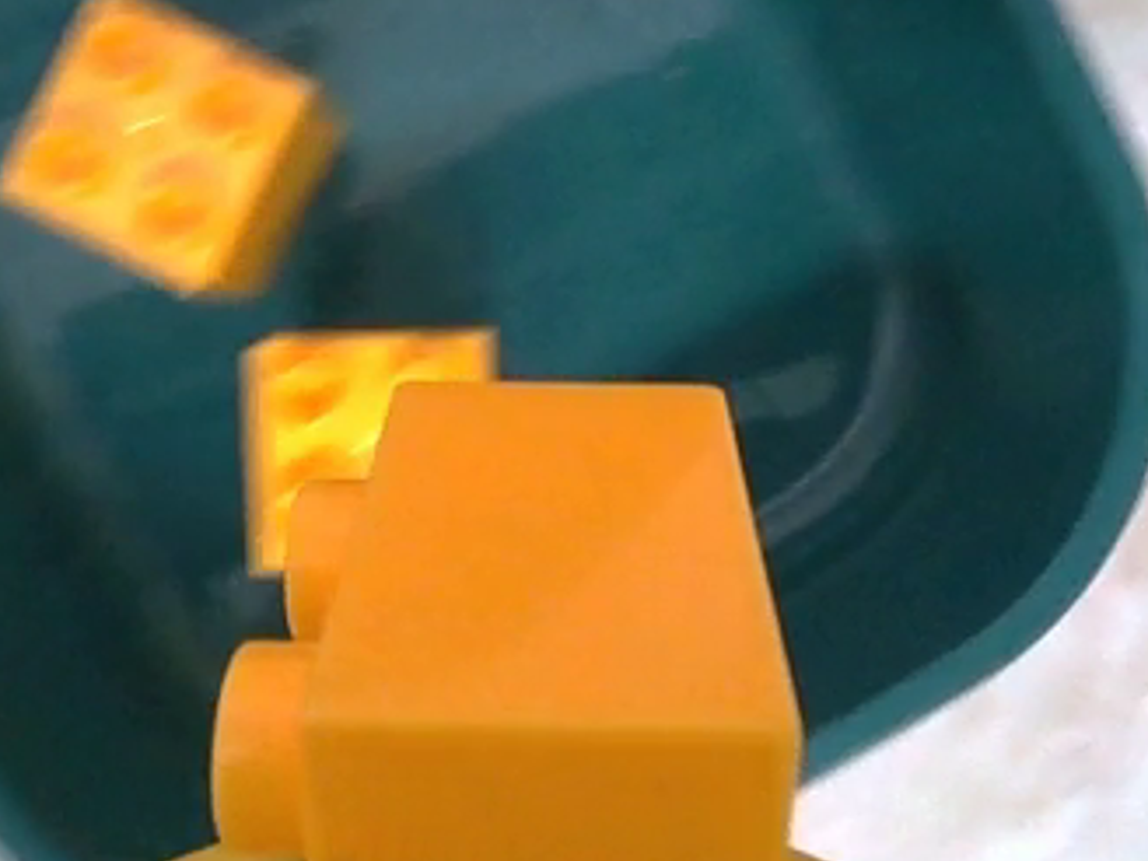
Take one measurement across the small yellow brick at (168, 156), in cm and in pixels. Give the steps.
Actual size ~ 3.4 cm
Edges: (117, 257), (228, 39)
Size in the image = sqrt((228 - 117)**2 + (257 - 39)**2) = 245 px
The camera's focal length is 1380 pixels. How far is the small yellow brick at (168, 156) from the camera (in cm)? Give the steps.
Distance from the camera = focal length * actual size / size in the image = 1380 * 3.4 / 245 = 19.2 cm
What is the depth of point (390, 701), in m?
0.049
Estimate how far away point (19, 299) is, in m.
0.226
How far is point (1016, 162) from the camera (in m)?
0.179
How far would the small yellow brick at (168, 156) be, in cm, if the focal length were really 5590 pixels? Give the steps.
Distance from the camera = focal length * actual size / size in the image = 5590 * 3.4 / 245 = 77.6 cm
